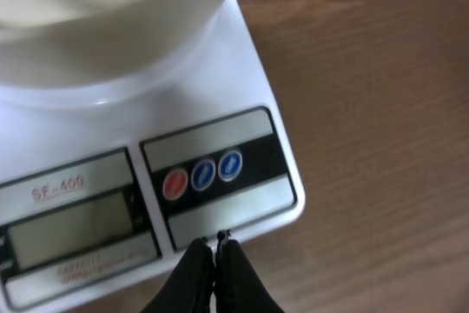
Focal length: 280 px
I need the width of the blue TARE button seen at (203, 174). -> 1.2 cm
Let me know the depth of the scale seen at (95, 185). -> 13.1 cm
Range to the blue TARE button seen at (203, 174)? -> 14.0 cm
